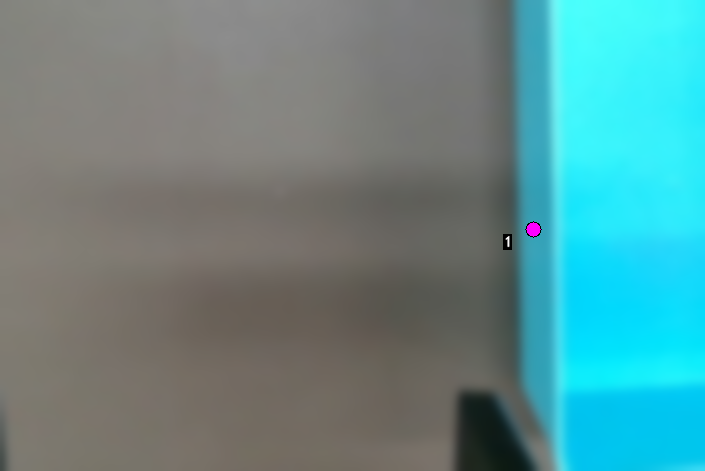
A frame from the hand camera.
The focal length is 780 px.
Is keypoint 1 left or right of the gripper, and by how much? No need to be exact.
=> right 173 mm
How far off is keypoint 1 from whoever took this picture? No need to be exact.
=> 501 mm
